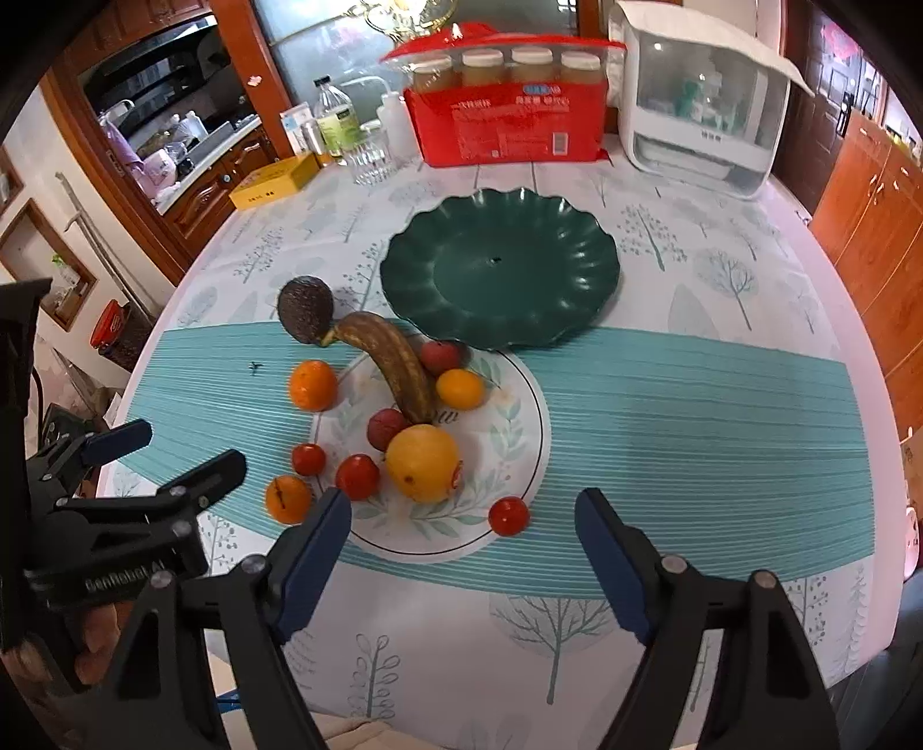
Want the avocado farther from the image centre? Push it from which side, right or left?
right
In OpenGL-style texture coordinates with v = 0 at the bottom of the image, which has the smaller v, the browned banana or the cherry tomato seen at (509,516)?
the cherry tomato
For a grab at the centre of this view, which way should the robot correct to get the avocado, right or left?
left
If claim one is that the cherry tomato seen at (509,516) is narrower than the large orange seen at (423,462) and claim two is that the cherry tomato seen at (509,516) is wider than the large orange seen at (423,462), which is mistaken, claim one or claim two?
claim two
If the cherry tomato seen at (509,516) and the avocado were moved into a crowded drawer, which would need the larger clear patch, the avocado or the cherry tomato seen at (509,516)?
the avocado
